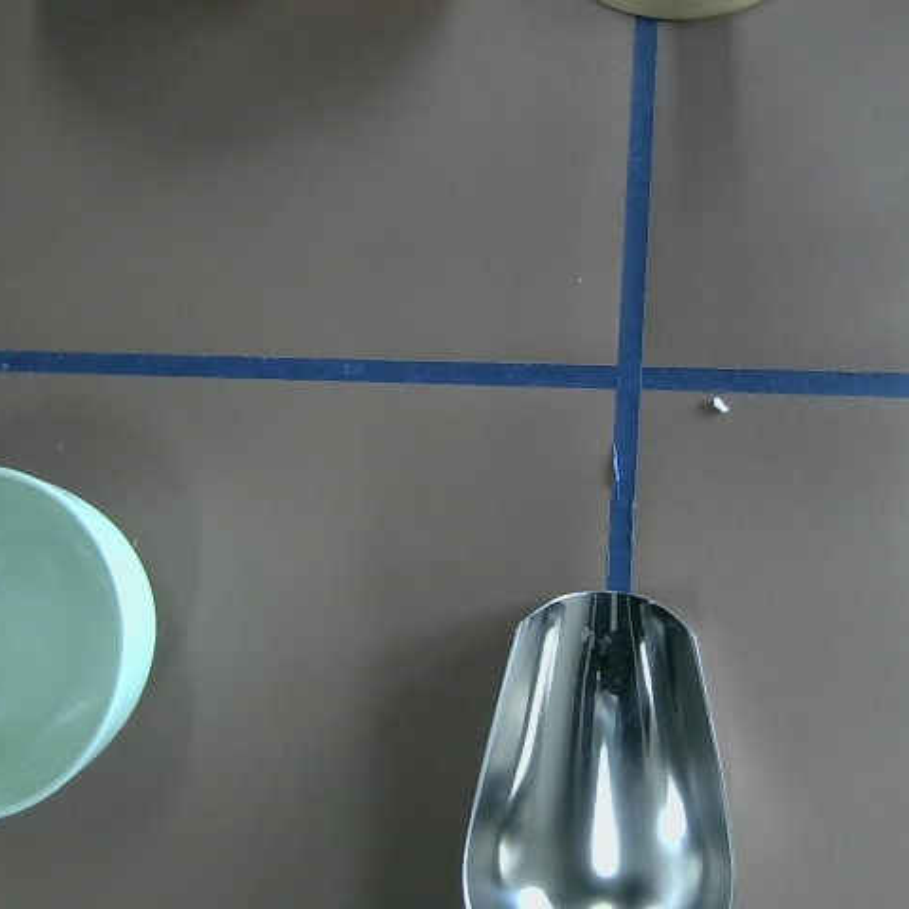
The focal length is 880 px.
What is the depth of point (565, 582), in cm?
36.5
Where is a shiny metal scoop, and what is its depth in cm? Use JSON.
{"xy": [601, 794], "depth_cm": 32.9}
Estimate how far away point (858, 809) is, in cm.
34.4
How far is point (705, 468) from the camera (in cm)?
36.2
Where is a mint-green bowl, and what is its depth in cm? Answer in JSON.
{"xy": [55, 588], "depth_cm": 38.7}
